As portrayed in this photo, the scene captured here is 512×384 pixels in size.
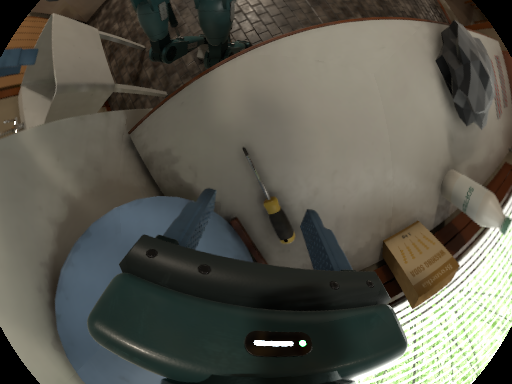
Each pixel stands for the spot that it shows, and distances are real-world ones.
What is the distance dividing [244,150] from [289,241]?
0.190m

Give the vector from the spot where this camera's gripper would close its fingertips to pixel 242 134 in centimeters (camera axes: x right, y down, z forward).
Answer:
(-2.6, -11.0, 12.6)

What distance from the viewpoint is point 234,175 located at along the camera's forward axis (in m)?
0.309

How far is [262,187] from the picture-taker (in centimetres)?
30.1

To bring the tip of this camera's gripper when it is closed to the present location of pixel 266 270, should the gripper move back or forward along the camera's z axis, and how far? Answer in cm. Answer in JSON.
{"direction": "back", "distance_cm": 9.1}

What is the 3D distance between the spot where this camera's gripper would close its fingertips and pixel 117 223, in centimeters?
16.5

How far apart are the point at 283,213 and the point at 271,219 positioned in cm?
2.5

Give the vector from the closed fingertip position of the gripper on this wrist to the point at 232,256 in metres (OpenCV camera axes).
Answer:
(-0.048, 0.105, 0.155)

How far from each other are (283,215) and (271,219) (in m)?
0.023

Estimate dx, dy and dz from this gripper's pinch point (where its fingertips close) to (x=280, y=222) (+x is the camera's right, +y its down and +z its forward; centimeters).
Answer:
(4.1, 4.0, 15.9)

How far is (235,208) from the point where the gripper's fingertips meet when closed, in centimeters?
19.1

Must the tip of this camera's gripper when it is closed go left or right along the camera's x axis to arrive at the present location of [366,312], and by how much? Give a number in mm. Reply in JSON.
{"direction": "right", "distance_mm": 37}

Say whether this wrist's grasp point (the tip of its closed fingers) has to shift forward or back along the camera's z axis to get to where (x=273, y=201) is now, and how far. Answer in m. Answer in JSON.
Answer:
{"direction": "forward", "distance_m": 0.150}

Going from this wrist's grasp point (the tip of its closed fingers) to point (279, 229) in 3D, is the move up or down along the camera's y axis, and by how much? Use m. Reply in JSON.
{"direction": "down", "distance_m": 0.055}

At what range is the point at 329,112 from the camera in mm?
251

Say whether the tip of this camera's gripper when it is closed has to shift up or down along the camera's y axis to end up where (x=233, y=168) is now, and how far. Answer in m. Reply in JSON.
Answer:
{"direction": "up", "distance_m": 0.057}

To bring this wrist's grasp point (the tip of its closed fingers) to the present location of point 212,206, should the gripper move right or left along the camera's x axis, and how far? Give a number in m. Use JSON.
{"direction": "left", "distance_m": 0.040}

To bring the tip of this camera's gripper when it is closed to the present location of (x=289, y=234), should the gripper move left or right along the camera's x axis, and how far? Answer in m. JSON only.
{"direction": "right", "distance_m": 0.060}

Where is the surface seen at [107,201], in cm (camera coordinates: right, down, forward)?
(-24.2, 1.6, 21.2)

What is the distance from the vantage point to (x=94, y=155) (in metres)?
0.203
